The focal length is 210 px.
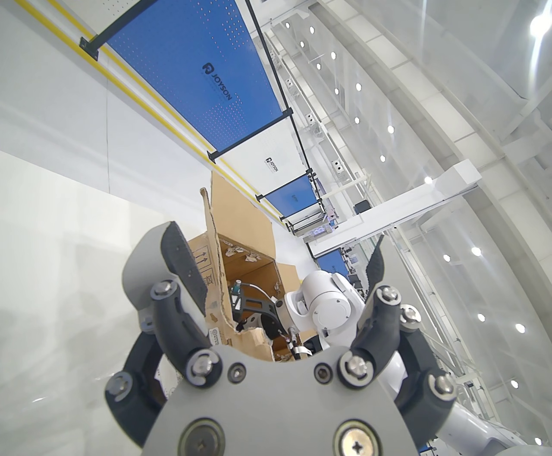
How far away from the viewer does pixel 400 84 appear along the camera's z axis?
211.37 inches

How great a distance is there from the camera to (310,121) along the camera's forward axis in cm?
657.4

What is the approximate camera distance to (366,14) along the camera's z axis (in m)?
5.509

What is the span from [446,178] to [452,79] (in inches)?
96.96

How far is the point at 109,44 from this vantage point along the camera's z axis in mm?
1319

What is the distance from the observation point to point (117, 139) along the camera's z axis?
126.5 centimetres

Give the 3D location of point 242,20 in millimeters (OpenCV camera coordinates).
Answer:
(-295, -1578, 1475)

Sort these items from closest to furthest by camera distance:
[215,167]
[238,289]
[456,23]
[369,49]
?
[238,289] → [215,167] → [456,23] → [369,49]

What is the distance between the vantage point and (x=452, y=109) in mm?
4894

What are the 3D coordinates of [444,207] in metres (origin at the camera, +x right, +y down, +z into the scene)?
(4.778, -0.614, 5.865)

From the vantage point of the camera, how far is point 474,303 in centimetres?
575.0

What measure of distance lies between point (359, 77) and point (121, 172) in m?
7.442

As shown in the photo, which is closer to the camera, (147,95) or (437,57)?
(147,95)

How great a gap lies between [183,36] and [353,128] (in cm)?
696.2

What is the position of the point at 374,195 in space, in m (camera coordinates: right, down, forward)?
(3.185, -1.121, 6.952)

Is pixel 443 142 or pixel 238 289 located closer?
pixel 238 289

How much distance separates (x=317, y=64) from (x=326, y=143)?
268.0 centimetres

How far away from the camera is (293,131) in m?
2.691

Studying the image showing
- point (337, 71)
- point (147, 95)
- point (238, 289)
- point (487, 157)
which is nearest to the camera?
point (238, 289)

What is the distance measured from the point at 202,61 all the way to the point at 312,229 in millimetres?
4698

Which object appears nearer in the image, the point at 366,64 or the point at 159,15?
the point at 159,15

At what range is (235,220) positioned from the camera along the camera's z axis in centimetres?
42.5

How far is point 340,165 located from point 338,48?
11.727ft
